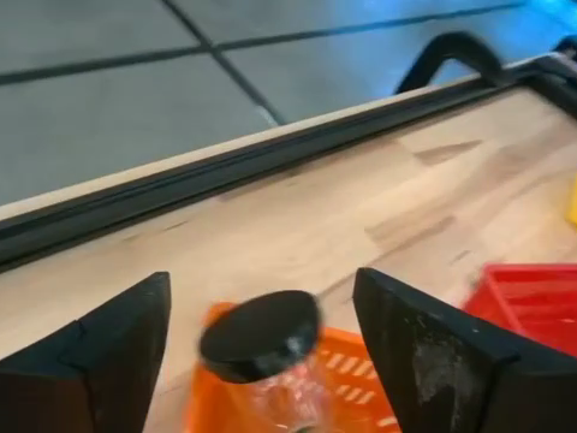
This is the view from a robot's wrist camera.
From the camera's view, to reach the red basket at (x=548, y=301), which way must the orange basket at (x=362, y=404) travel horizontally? right
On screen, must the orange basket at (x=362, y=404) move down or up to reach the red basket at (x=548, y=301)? up
